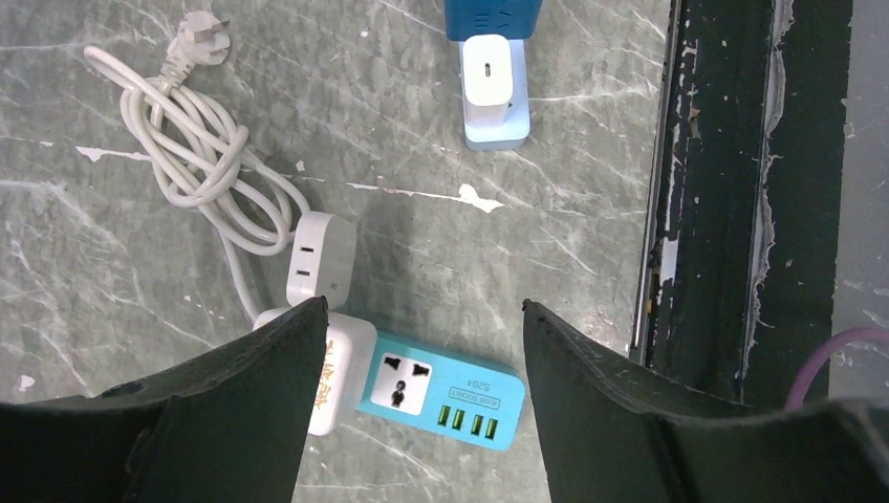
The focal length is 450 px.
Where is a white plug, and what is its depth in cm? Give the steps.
Pixel: (485, 55)
Edges: (484, 35), (490, 126)
Size in the image = sqrt((490 - 484)**2 + (126 - 35)**2) = 91 px
Actual size ~ 5.3 cm
Depth = focal length * actual size / size in the image = 450 * 5.3 / 91 = 26.2 cm
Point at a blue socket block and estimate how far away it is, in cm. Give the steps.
Pixel: (452, 393)
Edges: (433, 432), (455, 353)
Size in the image = sqrt((455 - 433)**2 + (432 - 353)**2) = 82 px
Actual size ~ 5.2 cm
Depth = focal length * actual size / size in the image = 450 * 5.2 / 82 = 28.5 cm
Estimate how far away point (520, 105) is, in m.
0.305
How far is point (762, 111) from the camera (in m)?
0.322
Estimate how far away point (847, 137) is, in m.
0.316
